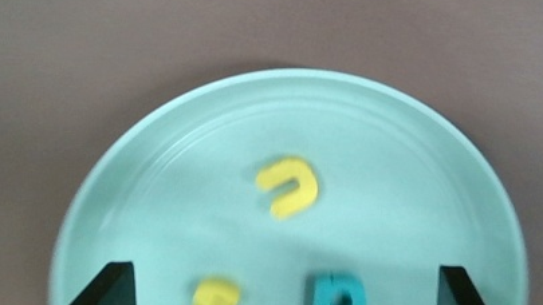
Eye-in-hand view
Question: how far in front of the tool tip is the green plate seen at x=412, y=201, along the approach
[metres]
Answer: 0.073 metres.

Question: Checking alignment with the green plate seen at x=412, y=201: does the arm go left or right?
Answer: Right.

